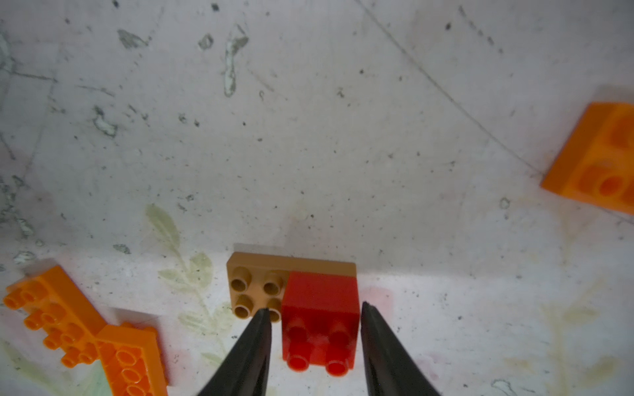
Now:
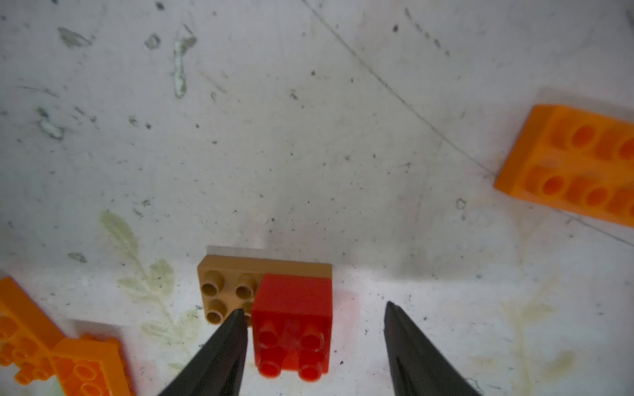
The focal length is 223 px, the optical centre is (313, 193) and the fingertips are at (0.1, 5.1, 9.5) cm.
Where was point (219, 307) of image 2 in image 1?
[246, 302]
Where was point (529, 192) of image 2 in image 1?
[583, 192]
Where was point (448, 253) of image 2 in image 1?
[488, 252]
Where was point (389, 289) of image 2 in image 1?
[425, 288]
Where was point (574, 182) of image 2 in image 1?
[633, 183]
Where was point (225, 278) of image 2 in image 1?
[252, 274]
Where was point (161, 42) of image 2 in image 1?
[214, 42]
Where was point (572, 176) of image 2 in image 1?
[630, 177]
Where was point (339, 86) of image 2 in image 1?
[387, 85]
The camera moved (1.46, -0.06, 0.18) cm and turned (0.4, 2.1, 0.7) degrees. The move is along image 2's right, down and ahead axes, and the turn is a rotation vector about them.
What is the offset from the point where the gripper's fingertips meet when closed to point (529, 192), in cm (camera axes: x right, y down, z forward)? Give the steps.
Same point in image 1: (583, 192)
Lens distortion: small
Without the rotation = (583, 192) rotated by (-0.4, -2.1, -0.7) degrees = (564, 190)
Parallax in x = 564 - 529 = 35 px
Pixels from centre = 564 - 313 = 251 px
Depth = (focal length * move right - pixels from centre * move ahead) / parallax = (223 * 1.46 - 251 * 0.18) / 35 = (325.58 - 45.18) / 35 = 280.4 / 35 = 8.0 cm
Right of the camera = (x - centre x) * depth / focal length = (529 - 313) * 8.0 / 223 = 7.7 cm
Down from the camera = (y - centre y) * depth / focal length = (192 - 193) * 8.0 / 223 = 0.0 cm
Offset = (right, down, depth) - fingertips = (7.7, 0.0, 8.0) - (0.1, 5.1, 9.5) = (7.6, -5.1, -1.5) cm
Between the fingers? no
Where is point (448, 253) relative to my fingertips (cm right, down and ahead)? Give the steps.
Same point in image 1: (488, 252)
Lens distortion: small
Without the rotation = (488, 252) rotated by (-0.4, -2.1, -0.7) degrees = (476, 250)
Parallax in x = 476 - 448 = 28 px
Pixels from centre = 476 - 313 = 163 px
Depth = (focal length * move right - pixels from centre * move ahead) / parallax = (223 * 1.46 - 163 * 0.18) / 28 = (325.58 - 29.34) / 28 = 296.24 / 28 = 10.6 cm
Right of the camera ~ 6.4 cm
Down from the camera ~ 2.7 cm
Offset = (right, down, depth) - fingertips = (6.4, 2.7, 10.6) - (0.1, 5.1, 9.5) = (6.3, -2.4, 1.1) cm
Between the fingers? no
